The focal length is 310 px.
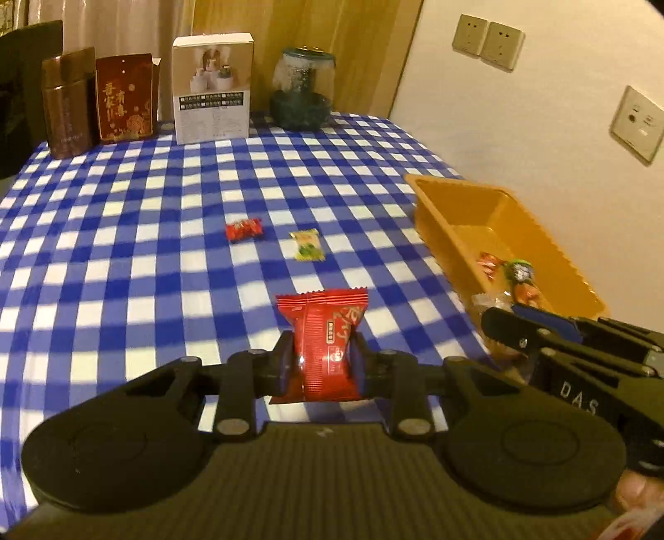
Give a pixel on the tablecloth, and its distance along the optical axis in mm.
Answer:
(125, 233), 310 mm

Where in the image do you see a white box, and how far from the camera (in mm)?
[213, 87], 430 mm

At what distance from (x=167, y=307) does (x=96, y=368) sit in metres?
0.090

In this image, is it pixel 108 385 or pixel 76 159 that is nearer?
pixel 108 385

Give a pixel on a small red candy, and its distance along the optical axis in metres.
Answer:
[244,229], 0.332 metres

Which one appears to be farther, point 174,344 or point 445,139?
point 445,139

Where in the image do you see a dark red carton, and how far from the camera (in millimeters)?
[125,104], 406 millimeters

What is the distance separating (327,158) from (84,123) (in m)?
0.458

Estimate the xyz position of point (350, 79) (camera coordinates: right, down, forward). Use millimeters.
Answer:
(63, -436, 643)

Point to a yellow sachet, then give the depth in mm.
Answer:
(307,246), 334 mm

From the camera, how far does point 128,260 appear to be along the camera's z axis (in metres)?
0.284

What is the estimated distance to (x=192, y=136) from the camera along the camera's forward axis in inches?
18.82

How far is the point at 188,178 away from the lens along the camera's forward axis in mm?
409

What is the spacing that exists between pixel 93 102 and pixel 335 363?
1.927 ft

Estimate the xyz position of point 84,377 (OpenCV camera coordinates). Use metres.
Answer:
(-0.198, 0.095, 0.186)

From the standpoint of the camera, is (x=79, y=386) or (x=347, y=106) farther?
(x=347, y=106)

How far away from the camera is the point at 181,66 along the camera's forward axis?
0.383 metres

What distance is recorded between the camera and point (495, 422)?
5.6 centimetres

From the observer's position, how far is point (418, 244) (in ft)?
1.272

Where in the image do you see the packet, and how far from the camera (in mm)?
(324,345), 141 mm

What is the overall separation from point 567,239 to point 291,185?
453 mm

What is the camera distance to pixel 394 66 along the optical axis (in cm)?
65.1

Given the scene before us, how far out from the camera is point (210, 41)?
1.244 feet
